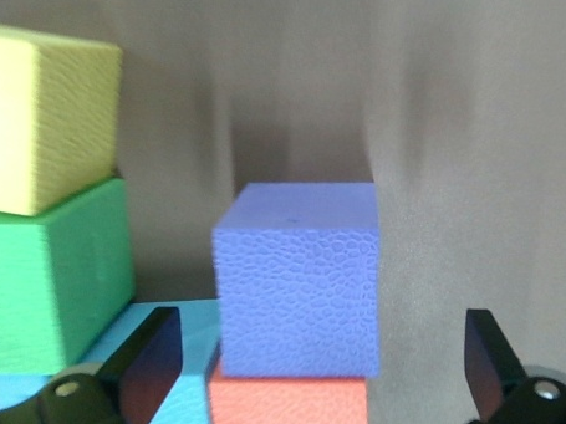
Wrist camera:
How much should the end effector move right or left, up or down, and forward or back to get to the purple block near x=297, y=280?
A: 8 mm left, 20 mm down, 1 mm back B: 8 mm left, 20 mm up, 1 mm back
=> B
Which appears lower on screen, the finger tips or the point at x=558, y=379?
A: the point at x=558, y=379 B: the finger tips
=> A
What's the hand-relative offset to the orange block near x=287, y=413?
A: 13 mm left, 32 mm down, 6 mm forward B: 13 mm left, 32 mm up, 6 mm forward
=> A
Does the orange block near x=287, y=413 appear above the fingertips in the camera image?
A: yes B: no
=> B
